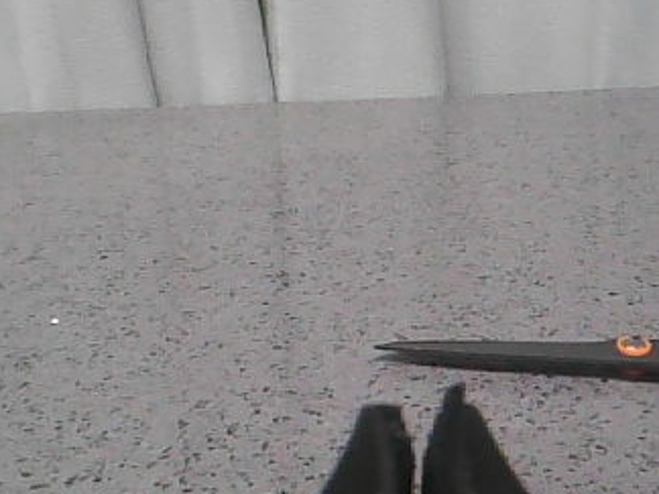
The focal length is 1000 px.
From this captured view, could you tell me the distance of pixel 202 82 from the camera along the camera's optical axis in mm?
615

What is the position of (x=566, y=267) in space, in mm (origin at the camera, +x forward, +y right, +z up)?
(376, 90, -8)

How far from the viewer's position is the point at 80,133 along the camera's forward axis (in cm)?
58.2

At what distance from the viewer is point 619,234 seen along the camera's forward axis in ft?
1.317

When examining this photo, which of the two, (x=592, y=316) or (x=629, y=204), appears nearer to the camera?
(x=592, y=316)

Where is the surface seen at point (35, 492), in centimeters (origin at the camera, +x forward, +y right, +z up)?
(27.9, -7.7, -6.5)

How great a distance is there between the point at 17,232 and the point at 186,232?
0.076 metres

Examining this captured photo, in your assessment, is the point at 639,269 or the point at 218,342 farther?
the point at 639,269

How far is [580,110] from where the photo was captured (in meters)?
0.561

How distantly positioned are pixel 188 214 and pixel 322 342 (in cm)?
13.8

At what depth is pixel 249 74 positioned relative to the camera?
0.606 m

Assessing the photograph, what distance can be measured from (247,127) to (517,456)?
13.21 inches

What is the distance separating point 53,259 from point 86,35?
0.737 feet

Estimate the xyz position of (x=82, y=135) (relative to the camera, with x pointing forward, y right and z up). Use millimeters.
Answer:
(578, -138, 63)

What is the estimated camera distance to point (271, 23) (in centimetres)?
59.6

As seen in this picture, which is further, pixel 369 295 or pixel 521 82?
pixel 521 82

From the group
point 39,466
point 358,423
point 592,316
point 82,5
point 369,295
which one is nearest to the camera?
point 358,423

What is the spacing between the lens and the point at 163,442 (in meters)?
0.295

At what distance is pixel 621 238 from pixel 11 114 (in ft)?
1.296

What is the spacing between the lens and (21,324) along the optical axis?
0.371m

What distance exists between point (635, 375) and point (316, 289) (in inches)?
4.95

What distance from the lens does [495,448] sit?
0.102 metres

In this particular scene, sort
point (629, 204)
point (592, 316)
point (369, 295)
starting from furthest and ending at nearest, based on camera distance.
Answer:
point (629, 204) → point (369, 295) → point (592, 316)
